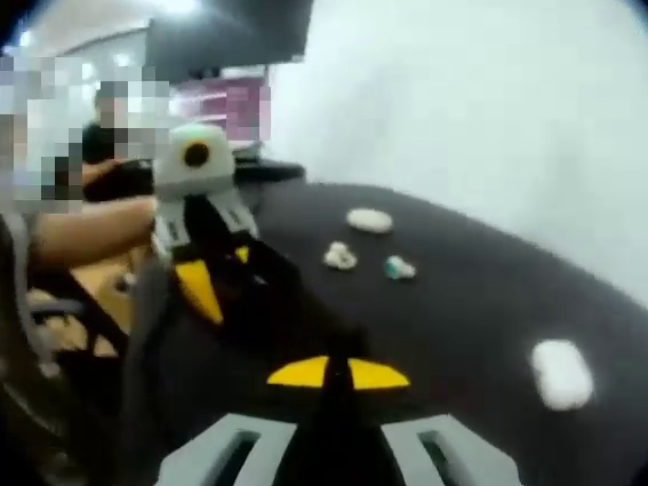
| distance from camera to the spot at pixel (186, 165) | 17 cm |
| measured depth of the spot at pixel (456, 202) | 61 cm |
| the spot at pixel (490, 159) observed depth | 49 cm |
